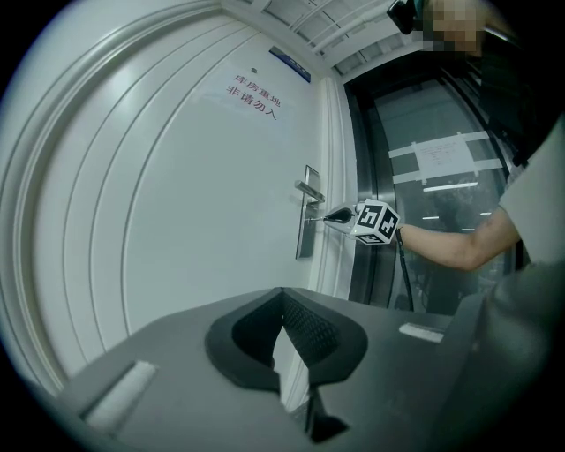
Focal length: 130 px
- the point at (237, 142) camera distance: 30 cm.
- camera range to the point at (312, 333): 7 cm.
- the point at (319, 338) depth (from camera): 6 cm.
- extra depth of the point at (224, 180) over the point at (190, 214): 4 cm.
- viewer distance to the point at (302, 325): 8 cm.
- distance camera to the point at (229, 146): 29 cm.
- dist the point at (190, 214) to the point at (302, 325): 27 cm.
